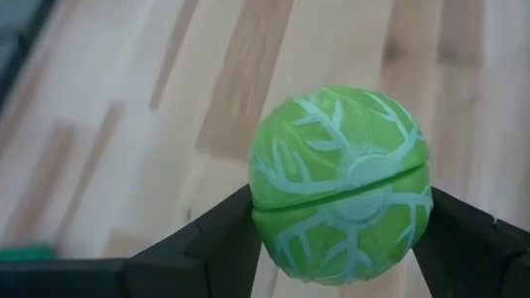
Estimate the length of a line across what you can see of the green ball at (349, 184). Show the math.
Actual size ~ 4.5 cm
Endpoints: (252, 192), (428, 178)
Size in the image = sqrt((428 - 252)**2 + (192 - 178)**2) = 177 px
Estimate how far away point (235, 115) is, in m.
0.26
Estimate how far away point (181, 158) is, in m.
0.25
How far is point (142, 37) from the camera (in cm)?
29.2
